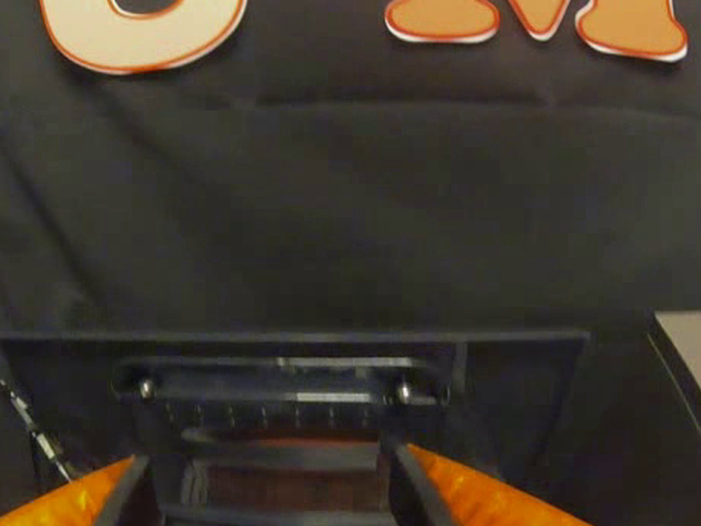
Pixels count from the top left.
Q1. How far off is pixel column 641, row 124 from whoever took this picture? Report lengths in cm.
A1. 48.8

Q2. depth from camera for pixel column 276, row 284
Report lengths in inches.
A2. 25.2

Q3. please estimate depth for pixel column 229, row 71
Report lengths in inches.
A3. 19.7

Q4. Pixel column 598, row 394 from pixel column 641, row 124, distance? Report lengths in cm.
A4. 47.7

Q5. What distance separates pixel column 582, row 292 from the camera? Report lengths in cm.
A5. 61.4

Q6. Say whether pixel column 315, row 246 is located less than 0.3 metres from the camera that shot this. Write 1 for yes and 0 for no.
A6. 0

